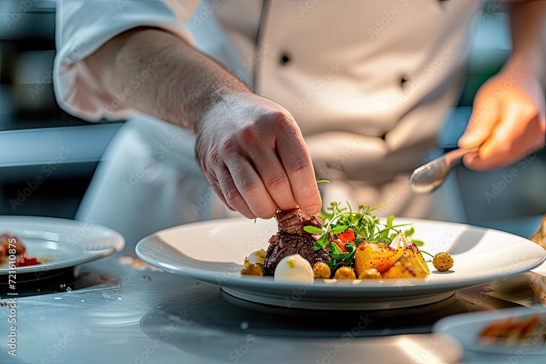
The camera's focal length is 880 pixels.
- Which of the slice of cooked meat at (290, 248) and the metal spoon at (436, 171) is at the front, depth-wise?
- the slice of cooked meat
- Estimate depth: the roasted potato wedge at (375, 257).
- 651 mm
